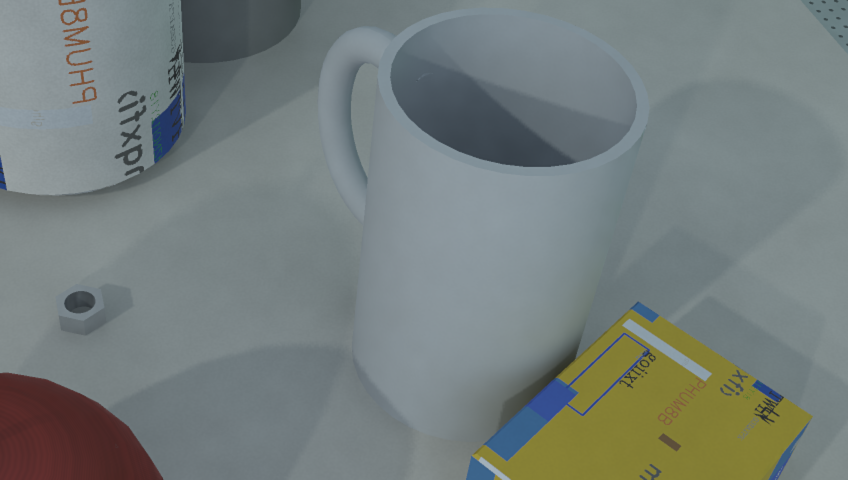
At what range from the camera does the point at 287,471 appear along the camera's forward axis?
312 mm

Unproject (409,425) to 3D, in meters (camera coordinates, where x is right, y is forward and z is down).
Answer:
(-0.004, 0.326, 0.052)

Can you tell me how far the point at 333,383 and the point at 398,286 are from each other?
53 millimetres

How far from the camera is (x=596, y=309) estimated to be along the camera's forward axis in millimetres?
366

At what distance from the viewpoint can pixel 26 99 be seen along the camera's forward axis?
13.46 inches

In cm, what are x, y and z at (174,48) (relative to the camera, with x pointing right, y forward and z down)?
(-7.9, 37.0, -6.1)

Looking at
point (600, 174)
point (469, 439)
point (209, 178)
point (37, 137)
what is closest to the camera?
point (600, 174)

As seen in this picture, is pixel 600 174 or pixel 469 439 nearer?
pixel 600 174

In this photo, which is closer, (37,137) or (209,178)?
(37,137)

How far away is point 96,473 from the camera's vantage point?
9.04 inches

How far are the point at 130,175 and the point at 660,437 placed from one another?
189mm

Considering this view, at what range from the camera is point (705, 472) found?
286 millimetres

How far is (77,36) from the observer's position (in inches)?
13.05

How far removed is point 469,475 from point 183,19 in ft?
0.70

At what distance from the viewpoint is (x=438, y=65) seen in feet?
1.00

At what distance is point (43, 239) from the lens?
0.36m

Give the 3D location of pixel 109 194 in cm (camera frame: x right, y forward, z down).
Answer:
(-10.2, 38.0, -1.5)

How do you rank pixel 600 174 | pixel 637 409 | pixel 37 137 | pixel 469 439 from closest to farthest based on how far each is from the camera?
pixel 600 174 → pixel 637 409 → pixel 469 439 → pixel 37 137

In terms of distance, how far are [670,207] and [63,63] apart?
8.07 inches

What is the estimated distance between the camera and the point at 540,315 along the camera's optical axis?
292 mm

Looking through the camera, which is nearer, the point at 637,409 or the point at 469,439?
the point at 637,409

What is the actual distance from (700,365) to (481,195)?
9.0 cm

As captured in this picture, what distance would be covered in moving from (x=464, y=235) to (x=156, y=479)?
0.286 feet
